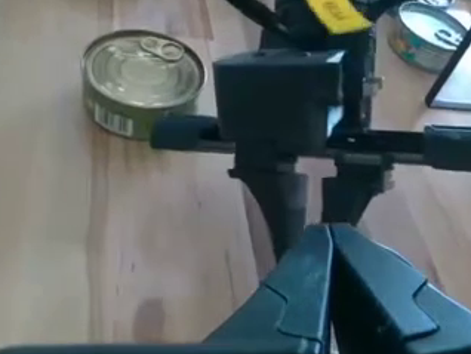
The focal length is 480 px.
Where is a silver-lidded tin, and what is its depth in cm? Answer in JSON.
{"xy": [425, 36], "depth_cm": 49.4}
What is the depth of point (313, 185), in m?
0.359
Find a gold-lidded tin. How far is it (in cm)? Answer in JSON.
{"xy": [142, 70], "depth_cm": 34.4}
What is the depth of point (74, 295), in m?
0.255
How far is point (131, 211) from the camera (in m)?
0.298
